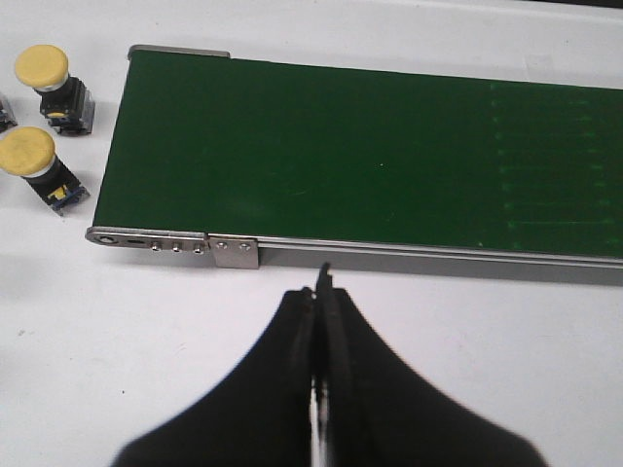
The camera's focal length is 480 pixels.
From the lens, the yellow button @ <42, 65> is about 35.9cm away.
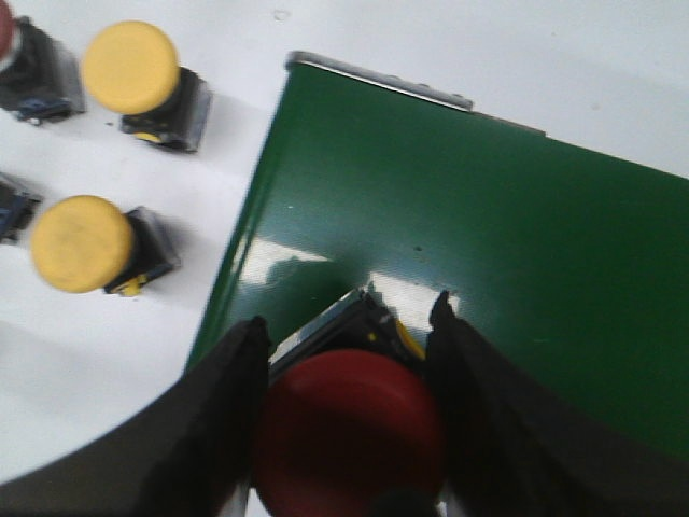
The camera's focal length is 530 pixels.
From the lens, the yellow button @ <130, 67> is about 21.2cm away.
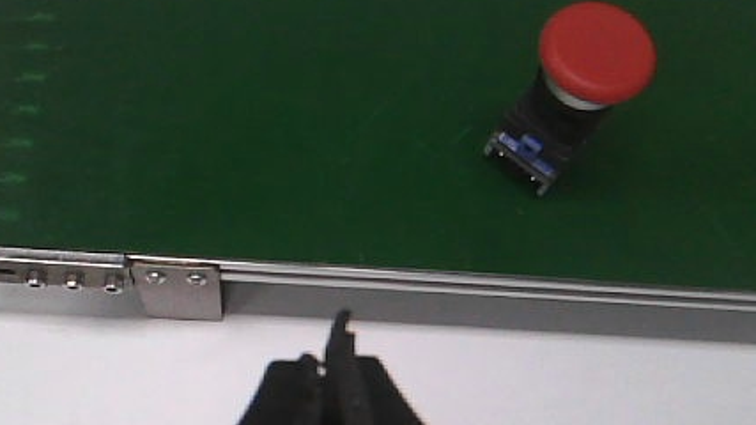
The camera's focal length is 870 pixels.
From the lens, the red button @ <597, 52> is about 29.0cm away.
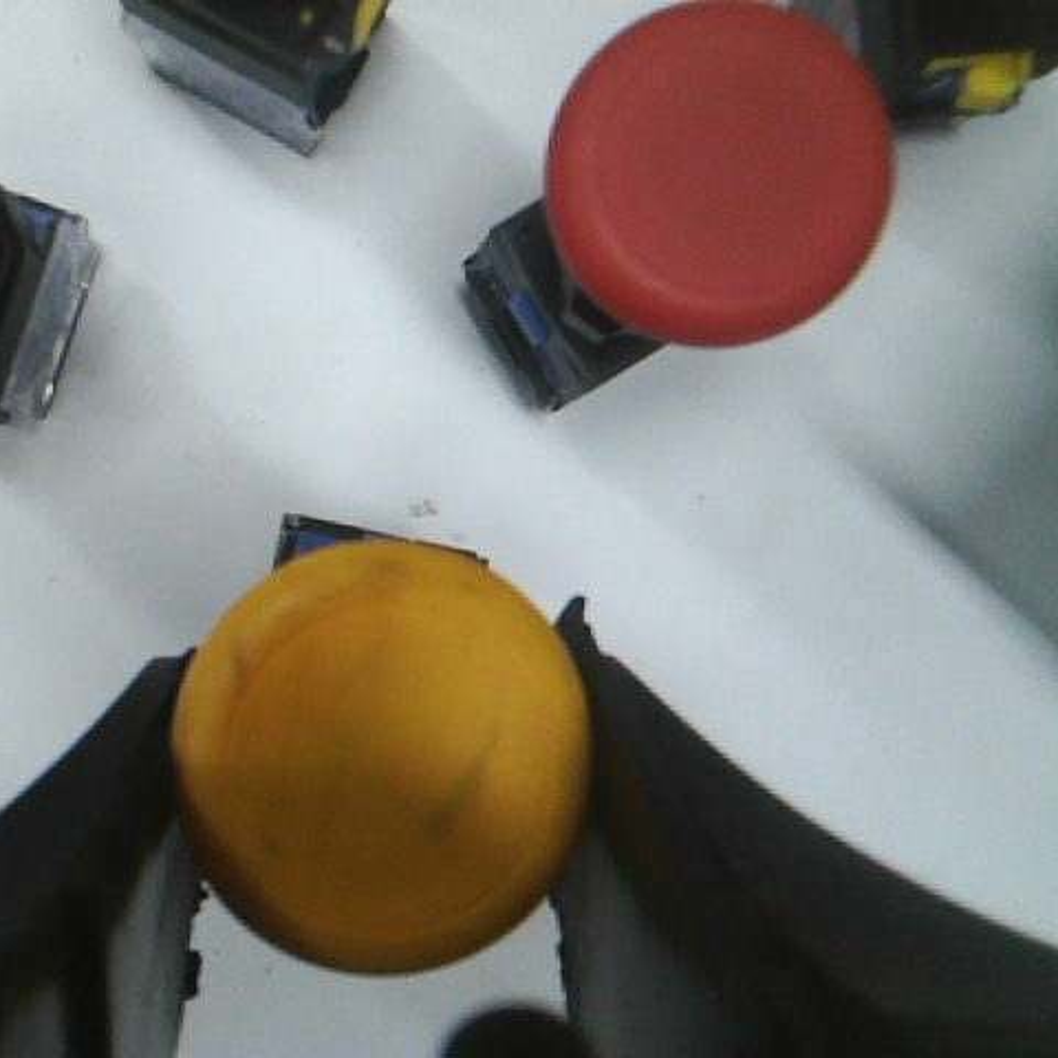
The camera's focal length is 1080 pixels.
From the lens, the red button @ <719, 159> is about 11.9cm away.
